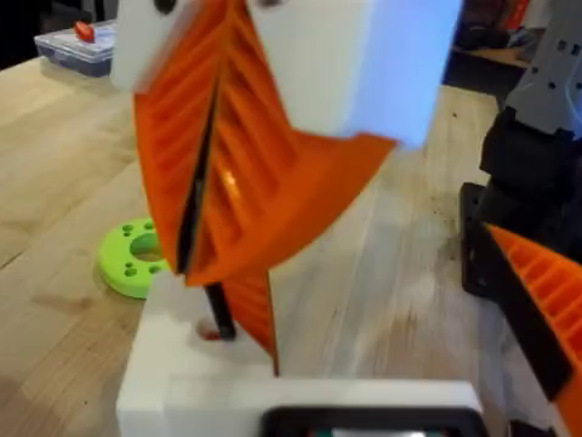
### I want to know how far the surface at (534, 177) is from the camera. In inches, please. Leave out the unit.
15.5

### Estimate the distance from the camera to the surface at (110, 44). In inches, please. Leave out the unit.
28.3

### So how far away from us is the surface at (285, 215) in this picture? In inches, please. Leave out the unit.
4.3

